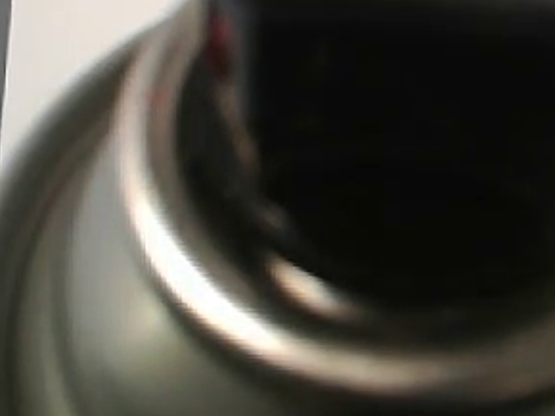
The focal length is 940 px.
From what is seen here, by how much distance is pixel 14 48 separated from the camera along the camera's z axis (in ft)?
1.225

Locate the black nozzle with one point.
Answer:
[420, 43]

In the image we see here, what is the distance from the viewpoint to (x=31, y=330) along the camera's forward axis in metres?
0.083

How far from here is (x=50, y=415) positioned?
80 mm

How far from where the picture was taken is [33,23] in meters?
0.351

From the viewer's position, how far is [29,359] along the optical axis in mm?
82
